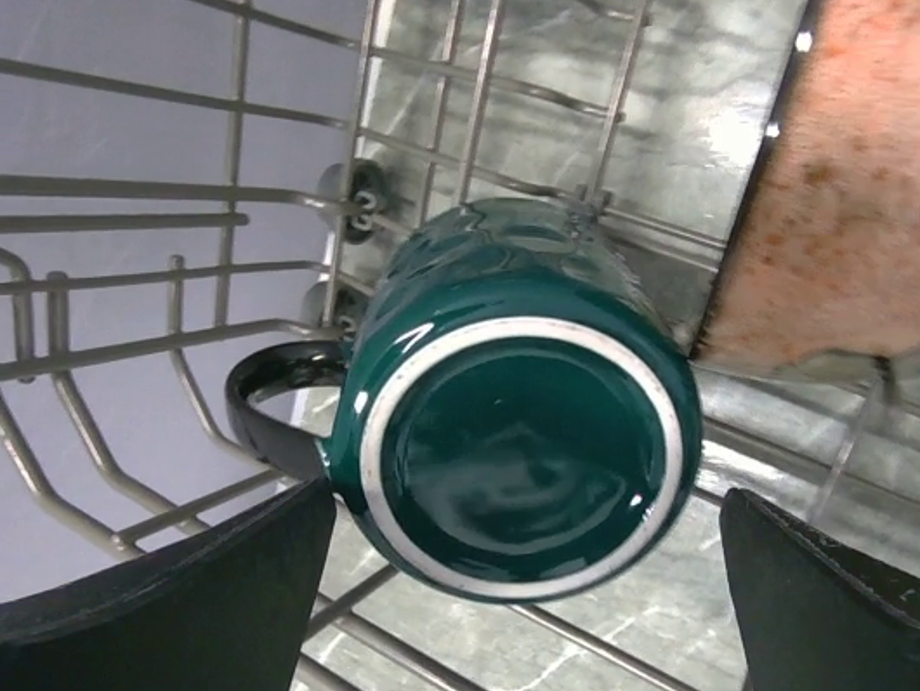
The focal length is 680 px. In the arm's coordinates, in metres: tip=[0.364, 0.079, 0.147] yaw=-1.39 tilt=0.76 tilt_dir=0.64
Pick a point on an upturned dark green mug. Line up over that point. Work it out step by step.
Upturned dark green mug: pixel (512, 441)
Where the gripper would land: (536, 492)
Error right in the picture ≈ -0.004 m
Error up in the picture ≈ 0.012 m
Picture right, in the arm's axes = (cos(yaw), sin(yaw)) = (cos(-1.39), sin(-1.39)) = (0.180, -0.984)
Picture up, in the arm's axes = (-sin(yaw), cos(yaw)) = (0.984, 0.180)
Move = error right * picture right + error up * picture up = -0.004 * (0.180, -0.984) + 0.012 * (0.984, 0.180) = (0.011, 0.006) m
New position = tip + move = (0.364, 0.079) + (0.011, 0.006) = (0.375, 0.085) m
Length of the move = sqrt(0.011^2 + 0.006^2) = 0.013 m
Already lined up (within 0.02 m)? 0.013 < 0.02, so yes
